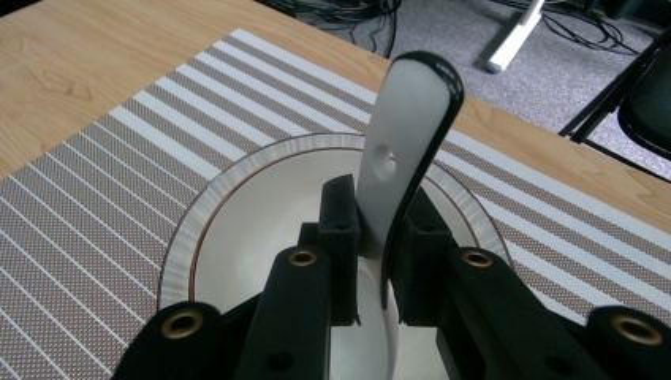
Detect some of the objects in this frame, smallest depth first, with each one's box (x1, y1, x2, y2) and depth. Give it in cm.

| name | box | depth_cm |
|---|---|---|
| striped placemat | [0, 30, 671, 378] | 21.4 |
| black chair | [559, 27, 671, 177] | 59.3 |
| black cable | [491, 0, 638, 55] | 150.7 |

